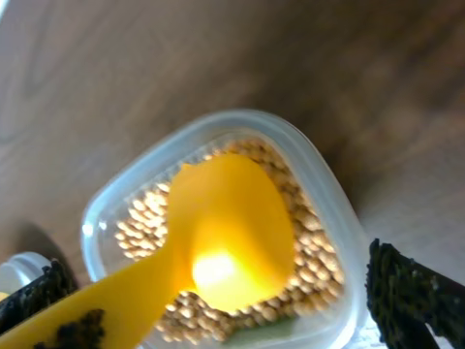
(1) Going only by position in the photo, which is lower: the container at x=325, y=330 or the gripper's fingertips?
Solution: The container at x=325, y=330 is lower in the photo.
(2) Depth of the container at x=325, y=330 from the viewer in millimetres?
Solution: The range from the camera to the container at x=325, y=330 is 130 mm.
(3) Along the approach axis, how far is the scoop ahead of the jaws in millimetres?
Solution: Looking down the gripper's axis, the fingertips are behind the scoop by 21 mm.
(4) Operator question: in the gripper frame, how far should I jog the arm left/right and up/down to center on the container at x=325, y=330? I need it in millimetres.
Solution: The in-plane displacement from the gripper axis to the container at x=325, y=330 amounts to 48 mm right and 42 mm down.
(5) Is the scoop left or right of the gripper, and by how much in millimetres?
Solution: The left-right offset of the scoop with respect to the end effector is 6 mm right.
